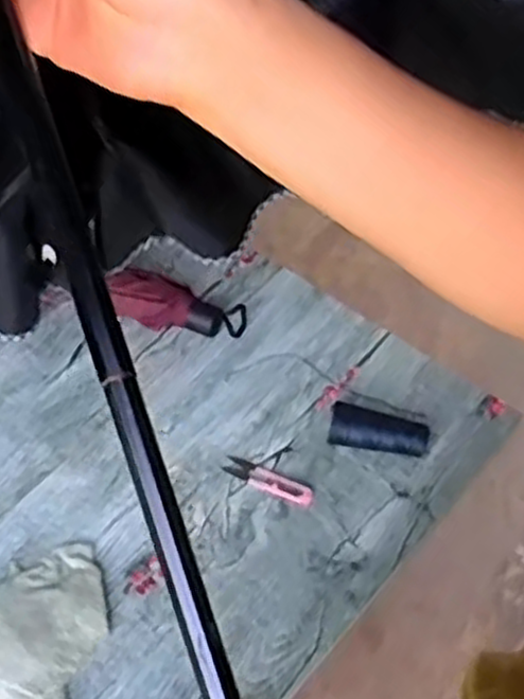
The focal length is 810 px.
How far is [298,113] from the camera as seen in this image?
0.322 m

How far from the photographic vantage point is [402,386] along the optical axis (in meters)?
0.927

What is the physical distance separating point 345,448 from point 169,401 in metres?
0.202

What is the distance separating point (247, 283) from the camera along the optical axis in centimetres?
101.1

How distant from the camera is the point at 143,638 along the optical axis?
2.455ft

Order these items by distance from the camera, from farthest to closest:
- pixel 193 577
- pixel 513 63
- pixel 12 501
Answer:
pixel 12 501 > pixel 513 63 > pixel 193 577

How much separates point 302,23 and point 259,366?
2.133 ft

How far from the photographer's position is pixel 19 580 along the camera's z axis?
0.763m

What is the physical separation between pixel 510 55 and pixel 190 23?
356mm

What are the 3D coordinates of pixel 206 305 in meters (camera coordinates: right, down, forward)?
(-0.067, -0.048, 0.960)

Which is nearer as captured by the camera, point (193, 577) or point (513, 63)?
point (193, 577)

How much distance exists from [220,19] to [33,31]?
8.2cm

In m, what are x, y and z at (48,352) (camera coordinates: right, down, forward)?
(-0.256, 0.007, 0.962)

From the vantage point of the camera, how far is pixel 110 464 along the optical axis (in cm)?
85.9

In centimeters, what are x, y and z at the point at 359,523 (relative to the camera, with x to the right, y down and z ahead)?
(9.9, 18.1, 81.5)

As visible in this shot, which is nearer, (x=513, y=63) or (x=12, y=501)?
(x=513, y=63)

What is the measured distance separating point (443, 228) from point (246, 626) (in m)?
0.501

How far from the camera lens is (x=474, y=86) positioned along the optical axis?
62.4 cm

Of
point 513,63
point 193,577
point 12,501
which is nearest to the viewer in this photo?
point 193,577

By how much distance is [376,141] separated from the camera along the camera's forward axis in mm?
333

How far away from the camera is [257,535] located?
31.74 inches

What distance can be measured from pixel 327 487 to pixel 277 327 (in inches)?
8.73
